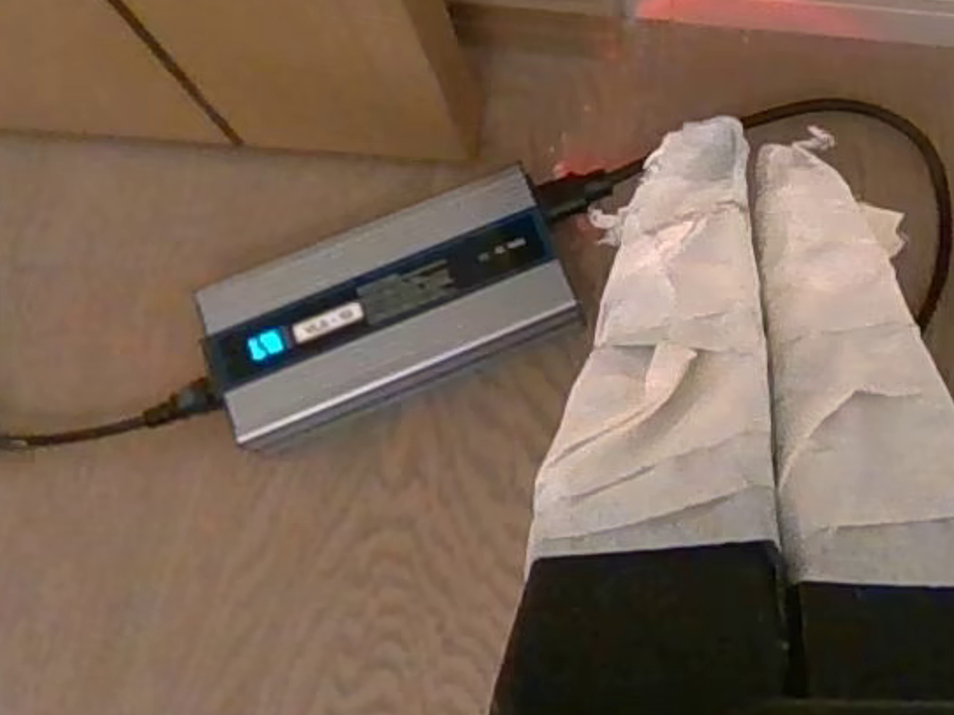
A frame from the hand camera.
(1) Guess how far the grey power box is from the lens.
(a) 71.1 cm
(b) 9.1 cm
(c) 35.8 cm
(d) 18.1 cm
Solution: a
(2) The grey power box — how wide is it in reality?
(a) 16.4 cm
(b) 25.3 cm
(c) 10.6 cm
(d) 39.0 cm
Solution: c
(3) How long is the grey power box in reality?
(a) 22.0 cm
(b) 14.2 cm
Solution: a
